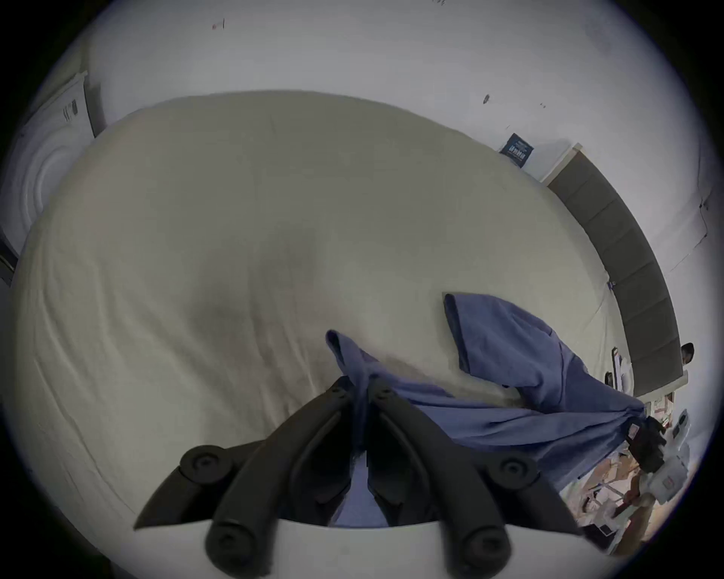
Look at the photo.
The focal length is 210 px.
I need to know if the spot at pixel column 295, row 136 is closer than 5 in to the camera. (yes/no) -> No
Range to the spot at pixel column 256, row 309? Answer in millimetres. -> 165 mm
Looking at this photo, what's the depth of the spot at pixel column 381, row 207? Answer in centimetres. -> 26.0 cm
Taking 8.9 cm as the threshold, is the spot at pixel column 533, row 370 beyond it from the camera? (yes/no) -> Yes
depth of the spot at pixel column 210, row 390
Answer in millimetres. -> 127 mm
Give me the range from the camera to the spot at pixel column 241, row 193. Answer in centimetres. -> 21.2 cm
